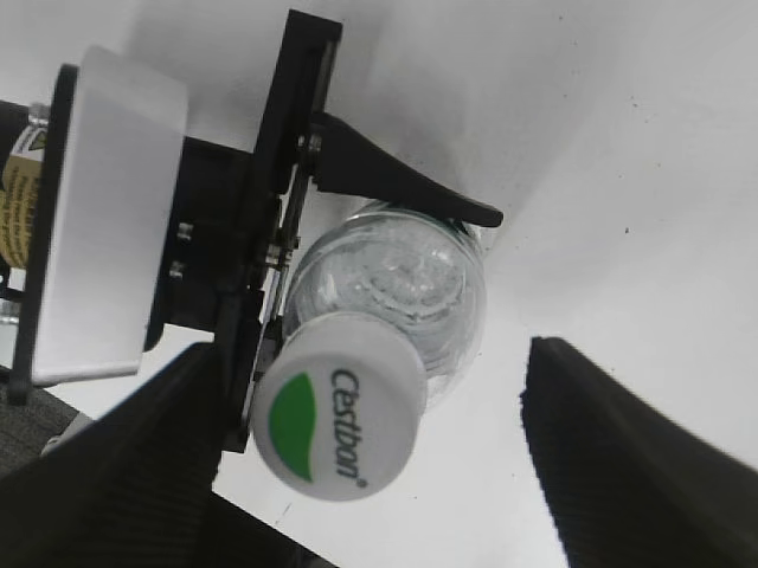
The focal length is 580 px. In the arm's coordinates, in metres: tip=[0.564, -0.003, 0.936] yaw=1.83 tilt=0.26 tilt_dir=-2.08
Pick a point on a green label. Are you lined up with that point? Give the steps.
Green label: pixel (293, 408)
Spot straight below the gripper: (376, 384)
Error right in the picture ≈ -0.012 m
Error up in the picture ≈ 0.003 m
Picture right, in the arm's axes = (cos(yaw), sin(yaw)) = (cos(1.83), sin(1.83)) = (-0.256, 0.967)
Picture up, in the arm's axes = (-sin(yaw), cos(yaw)) = (-0.967, -0.256)
Move = error right · picture right + error up · picture up = -0.012 · (-0.256, 0.967) + 0.003 · (-0.967, -0.256) = (0.000, -0.012) m
New position = tip + move = (0.564, -0.003) + (0.000, -0.012) = (0.564, -0.015) m
Length of the move = √(0.000² + (-0.012)²) = 0.012 m
Lined up (within 0.02 m)? 0.012 < 0.02, so yes
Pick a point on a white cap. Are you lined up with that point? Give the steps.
White cap: pixel (340, 401)
Spot straight below the gripper: (376, 384)
Error right in the picture ≈ -0.003 m
Error up in the picture ≈ 0.005 m, ignoring height (the point only appears below the landing spot because of the viewpoint)
Picture right, in the arm's axes = (cos(yaw), sin(yaw)) = (cos(1.83), sin(1.83)) = (-0.256, 0.967)
Picture up, in the arm's axes = (-sin(yaw), cos(yaw)) = (-0.967, -0.256)
Move = error right · picture right + error up · picture up = -0.003 · (-0.256, 0.967) + 0.005 · (-0.967, -0.256) = (-0.004, -0.004) m
New position = tip + move = (0.564, -0.003) + (-0.004, -0.004) = (0.560, -0.007) m
Length of the move = √((-0.004)² + (-0.004)²) = 0.006 m
Lined up (within 0.02 m)? 0.006 < 0.02, so yes
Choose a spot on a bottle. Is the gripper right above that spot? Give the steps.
Bottle: pixel (383, 322)
Spot straight below the gripper: (376, 384)
Error right in the picture ≈ 0.001 m
Error up in the picture ≈ 0.013 m
Picture right, in the arm's axes = (cos(yaw), sin(yaw)) = (cos(1.83), sin(1.83)) = (-0.256, 0.967)
Picture up, in the arm's axes = (-sin(yaw), cos(yaw)) = (-0.967, -0.256)
Move = error right · picture right + error up · picture up = 0.001 · (-0.256, 0.967) + 0.013 · (-0.967, -0.256) = (-0.013, -0.002) m
New position = tip + move = (0.564, -0.003) + (-0.013, -0.002) = (0.551, -0.005) m
Length of the move = √((-0.013)² + (-0.002)²) = 0.013 m
Lined up (within 0.02 m)? 0.013 < 0.02, so yes
